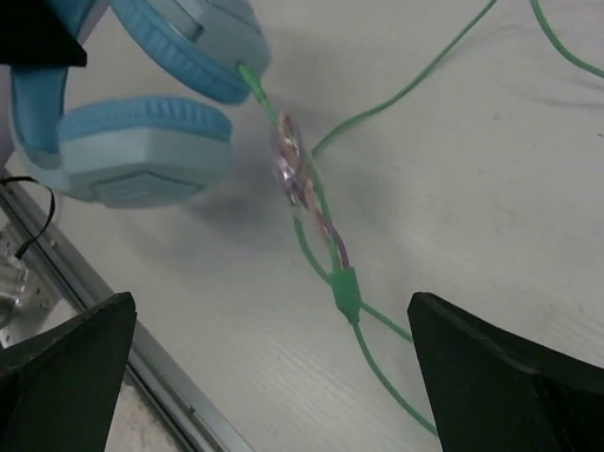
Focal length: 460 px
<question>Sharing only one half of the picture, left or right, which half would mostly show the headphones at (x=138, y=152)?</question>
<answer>left</answer>
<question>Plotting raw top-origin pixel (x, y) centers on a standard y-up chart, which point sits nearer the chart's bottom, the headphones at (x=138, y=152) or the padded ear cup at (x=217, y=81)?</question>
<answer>the padded ear cup</answer>
